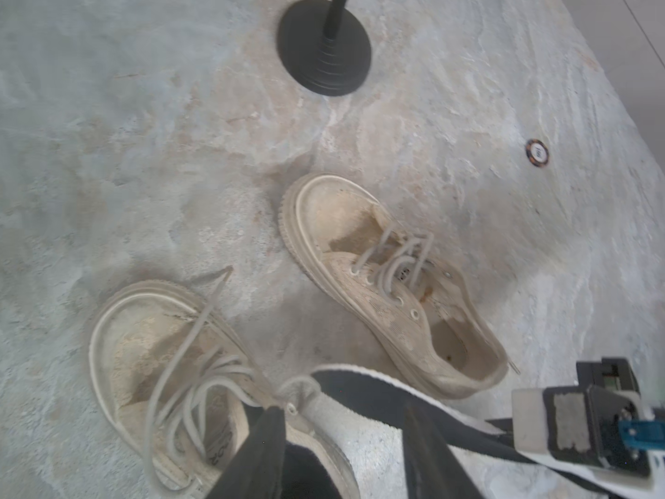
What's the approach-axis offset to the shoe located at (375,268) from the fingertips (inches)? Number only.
6.0
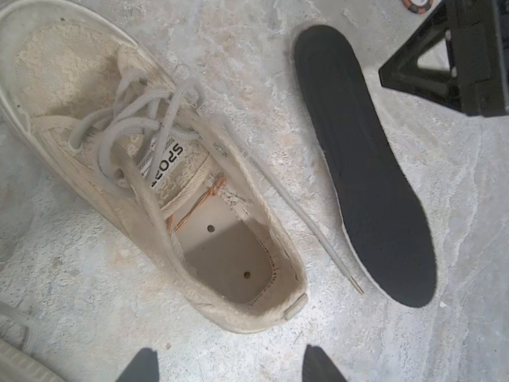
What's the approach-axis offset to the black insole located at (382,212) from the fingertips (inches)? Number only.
6.7
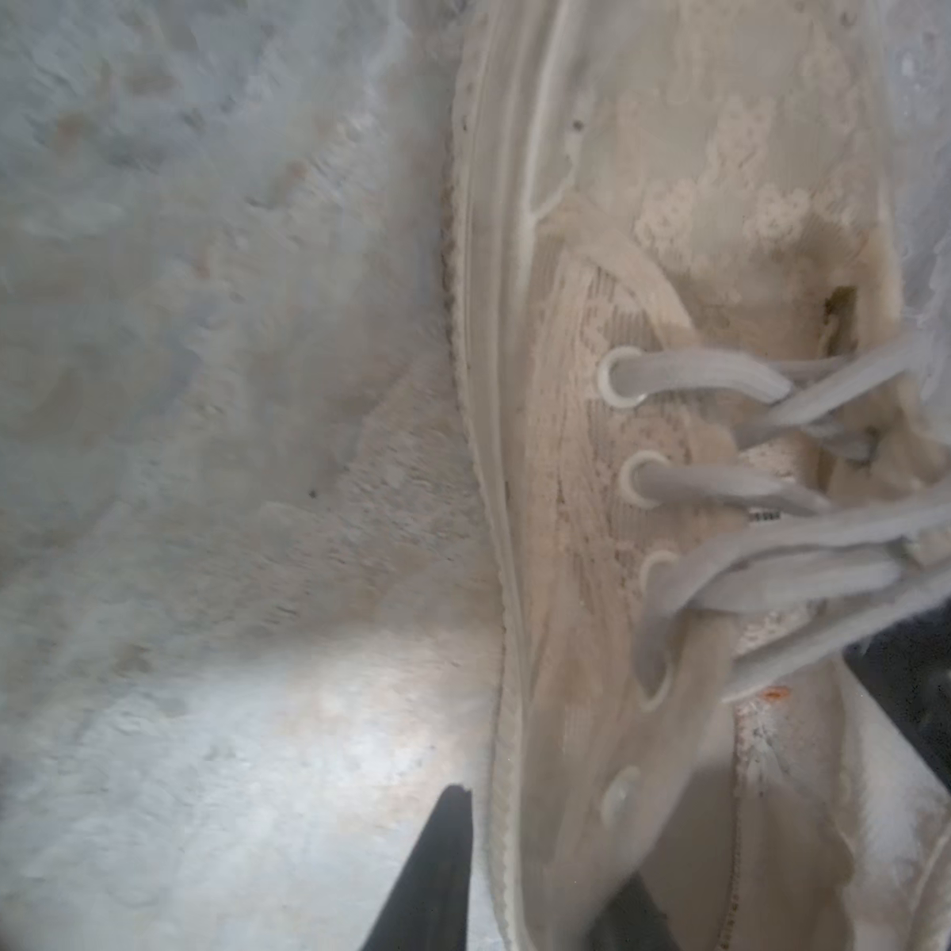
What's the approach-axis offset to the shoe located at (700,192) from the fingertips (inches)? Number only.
2.3
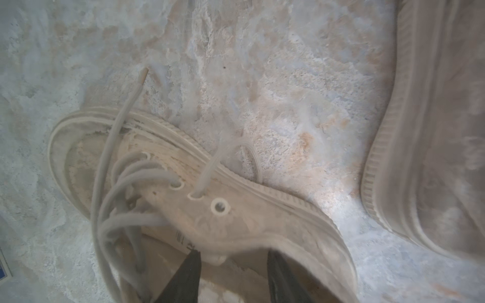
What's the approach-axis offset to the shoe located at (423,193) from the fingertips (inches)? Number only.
0.6
